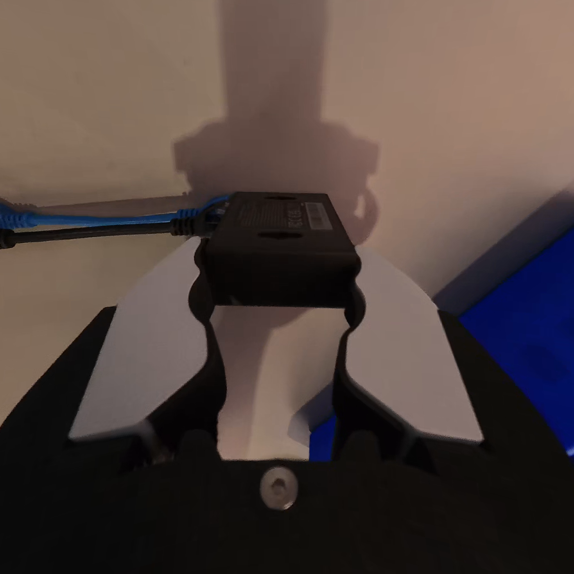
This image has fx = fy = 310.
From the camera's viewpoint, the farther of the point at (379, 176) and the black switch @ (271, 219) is the point at (379, 176).
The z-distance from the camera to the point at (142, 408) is 6.4cm.
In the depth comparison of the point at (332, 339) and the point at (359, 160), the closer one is the point at (359, 160).
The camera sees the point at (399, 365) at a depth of 7.6cm.
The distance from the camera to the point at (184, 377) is 7.0cm.
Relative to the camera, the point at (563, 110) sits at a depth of 16.0cm.
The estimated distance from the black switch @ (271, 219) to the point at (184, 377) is 8.1cm.
